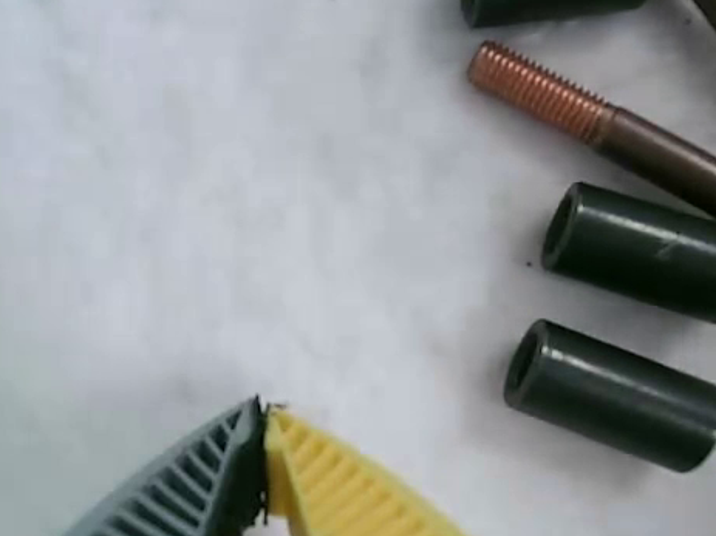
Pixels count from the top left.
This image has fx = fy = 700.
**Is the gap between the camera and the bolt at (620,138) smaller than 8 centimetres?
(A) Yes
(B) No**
B

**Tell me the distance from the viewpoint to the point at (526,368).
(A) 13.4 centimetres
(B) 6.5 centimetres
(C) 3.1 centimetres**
A

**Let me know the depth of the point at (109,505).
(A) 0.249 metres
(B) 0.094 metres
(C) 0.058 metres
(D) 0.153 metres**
B

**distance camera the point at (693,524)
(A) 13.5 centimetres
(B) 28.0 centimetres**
A

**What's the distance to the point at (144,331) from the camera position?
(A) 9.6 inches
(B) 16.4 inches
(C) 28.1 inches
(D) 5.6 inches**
D

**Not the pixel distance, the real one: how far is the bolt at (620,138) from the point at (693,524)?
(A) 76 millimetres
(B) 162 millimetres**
A

